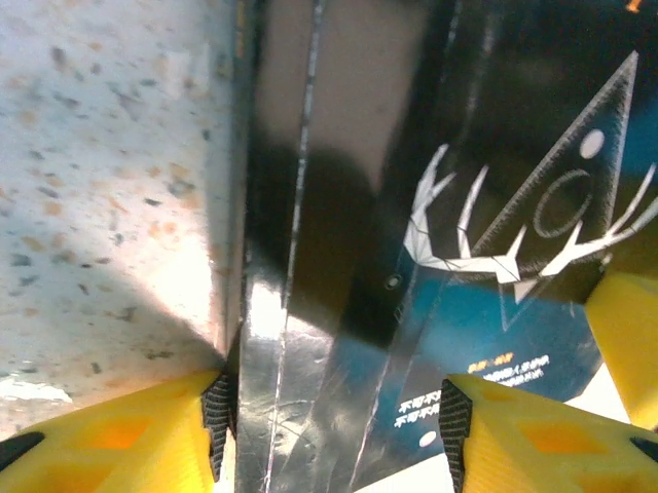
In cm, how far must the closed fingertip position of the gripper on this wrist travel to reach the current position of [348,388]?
0.4

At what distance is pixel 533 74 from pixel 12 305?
9.6 centimetres

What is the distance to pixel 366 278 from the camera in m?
0.078

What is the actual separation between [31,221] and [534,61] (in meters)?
0.085

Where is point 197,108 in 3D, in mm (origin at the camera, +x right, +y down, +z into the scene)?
(-20, -21, 62)

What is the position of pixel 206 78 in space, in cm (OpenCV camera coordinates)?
(-1.9, -2.5, 6.0)

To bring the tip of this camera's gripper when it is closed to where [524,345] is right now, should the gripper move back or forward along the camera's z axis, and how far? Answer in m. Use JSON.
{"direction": "forward", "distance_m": 0.025}

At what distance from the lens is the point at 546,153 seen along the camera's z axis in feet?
0.259

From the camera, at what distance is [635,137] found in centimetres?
8.8

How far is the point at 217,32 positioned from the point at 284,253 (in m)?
0.035

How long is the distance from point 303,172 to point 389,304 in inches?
1.42

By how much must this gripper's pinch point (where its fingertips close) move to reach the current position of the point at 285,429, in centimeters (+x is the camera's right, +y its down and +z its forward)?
(-1.2, 1.0, 0.2)

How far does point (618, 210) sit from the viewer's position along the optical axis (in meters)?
0.100

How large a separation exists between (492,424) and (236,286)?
5.0 cm

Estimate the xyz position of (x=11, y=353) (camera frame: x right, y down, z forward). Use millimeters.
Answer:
(-56, 19, 70)

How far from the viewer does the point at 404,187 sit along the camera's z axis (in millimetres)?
70

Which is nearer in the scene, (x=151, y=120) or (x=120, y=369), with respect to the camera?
(x=151, y=120)

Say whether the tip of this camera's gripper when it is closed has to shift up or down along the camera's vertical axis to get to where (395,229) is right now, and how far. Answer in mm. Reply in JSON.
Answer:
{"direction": "up", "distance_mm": 37}

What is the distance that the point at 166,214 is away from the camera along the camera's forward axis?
6.8 cm

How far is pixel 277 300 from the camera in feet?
0.243

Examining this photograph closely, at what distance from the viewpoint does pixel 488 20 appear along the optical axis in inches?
2.38

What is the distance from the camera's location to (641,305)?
10.3cm

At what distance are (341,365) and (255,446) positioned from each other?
0.098ft
